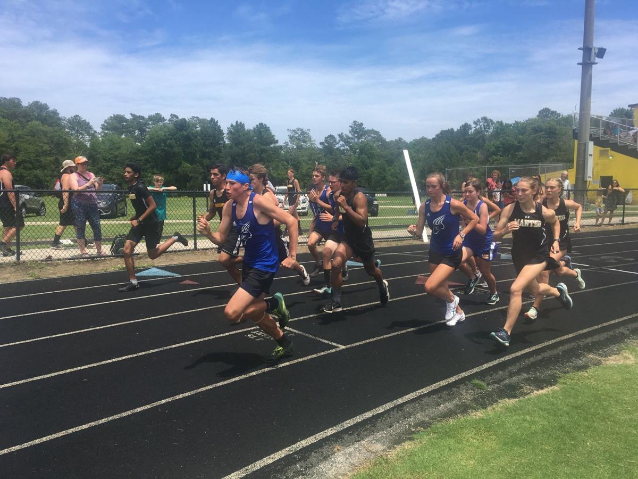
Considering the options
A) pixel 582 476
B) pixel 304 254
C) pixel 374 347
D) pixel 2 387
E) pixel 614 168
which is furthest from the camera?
pixel 614 168

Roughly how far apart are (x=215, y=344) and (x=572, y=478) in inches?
149

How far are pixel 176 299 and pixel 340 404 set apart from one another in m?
4.40

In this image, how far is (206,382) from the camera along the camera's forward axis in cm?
452

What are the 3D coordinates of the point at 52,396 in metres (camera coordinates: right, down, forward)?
(-2.30, 1.35, 4.26)

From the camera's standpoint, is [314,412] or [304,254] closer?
[314,412]

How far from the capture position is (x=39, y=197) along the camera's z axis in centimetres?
1183

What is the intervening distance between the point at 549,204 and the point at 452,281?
8.57 ft

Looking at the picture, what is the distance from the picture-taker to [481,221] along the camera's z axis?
283 inches

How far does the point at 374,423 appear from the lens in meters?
3.73

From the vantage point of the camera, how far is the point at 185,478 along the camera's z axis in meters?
3.03

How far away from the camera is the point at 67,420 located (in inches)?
150

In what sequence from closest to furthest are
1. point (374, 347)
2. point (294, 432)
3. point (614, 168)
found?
point (294, 432) < point (374, 347) < point (614, 168)

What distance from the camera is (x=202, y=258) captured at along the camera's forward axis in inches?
470

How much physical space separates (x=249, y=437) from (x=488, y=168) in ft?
130

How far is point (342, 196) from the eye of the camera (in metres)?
6.18

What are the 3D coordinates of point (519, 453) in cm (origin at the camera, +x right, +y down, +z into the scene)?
(131, 139, 323)

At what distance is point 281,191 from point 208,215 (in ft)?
56.6

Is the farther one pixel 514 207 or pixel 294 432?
pixel 514 207

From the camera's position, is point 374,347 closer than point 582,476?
No

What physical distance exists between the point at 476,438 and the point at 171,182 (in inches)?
2551

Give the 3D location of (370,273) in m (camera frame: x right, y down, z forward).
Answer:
(0.73, 0.47, 6.95)

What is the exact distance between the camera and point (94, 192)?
1070cm
